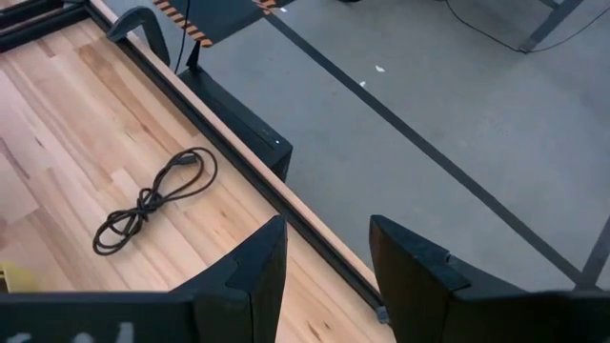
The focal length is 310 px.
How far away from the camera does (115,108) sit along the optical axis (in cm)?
54.2

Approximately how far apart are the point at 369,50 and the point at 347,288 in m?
1.761

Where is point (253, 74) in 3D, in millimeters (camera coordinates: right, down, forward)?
(-274, -542, 1708)

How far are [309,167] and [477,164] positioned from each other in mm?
916

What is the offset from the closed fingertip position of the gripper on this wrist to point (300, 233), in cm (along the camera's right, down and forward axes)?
(-1.4, 7.6, 38.1)

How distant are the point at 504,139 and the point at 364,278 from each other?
170.6 centimetres

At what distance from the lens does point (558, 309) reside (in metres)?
0.038

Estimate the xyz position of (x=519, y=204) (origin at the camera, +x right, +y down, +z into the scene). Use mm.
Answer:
(1109, 157, 1584)

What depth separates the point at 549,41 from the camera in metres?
2.166

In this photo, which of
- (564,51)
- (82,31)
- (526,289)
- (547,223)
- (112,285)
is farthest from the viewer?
(564,51)

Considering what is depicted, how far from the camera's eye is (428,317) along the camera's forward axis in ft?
0.225

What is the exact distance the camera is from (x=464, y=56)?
202.1 cm

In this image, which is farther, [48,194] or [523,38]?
[523,38]

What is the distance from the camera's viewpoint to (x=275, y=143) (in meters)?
0.983

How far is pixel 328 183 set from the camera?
1480 millimetres

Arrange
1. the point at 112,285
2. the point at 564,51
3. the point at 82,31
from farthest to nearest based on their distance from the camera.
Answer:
the point at 564,51 > the point at 82,31 > the point at 112,285

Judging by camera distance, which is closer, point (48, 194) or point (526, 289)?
point (48, 194)

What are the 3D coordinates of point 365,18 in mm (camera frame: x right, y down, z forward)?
(411, -1022, 2047)

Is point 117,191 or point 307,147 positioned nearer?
point 117,191

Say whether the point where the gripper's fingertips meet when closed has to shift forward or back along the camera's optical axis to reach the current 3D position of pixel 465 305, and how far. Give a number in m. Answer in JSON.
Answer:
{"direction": "back", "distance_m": 0.054}

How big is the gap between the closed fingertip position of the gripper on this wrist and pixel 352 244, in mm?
1305

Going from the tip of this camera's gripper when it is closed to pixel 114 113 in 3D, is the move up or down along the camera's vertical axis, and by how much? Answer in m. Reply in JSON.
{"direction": "up", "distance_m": 0.122}

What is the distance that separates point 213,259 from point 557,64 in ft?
8.678

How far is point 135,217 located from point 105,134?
17.0cm

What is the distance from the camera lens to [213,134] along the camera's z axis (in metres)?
0.535

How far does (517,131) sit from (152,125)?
1.972 metres

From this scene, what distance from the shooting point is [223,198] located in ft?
1.636
